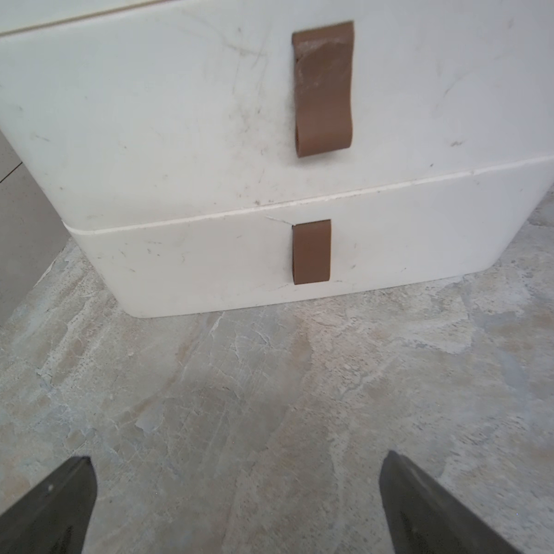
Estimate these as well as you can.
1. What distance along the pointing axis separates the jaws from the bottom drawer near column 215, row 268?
0.101 m
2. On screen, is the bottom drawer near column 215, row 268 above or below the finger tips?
Above
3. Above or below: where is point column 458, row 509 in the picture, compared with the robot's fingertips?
Below
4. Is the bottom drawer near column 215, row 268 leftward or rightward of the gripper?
Left
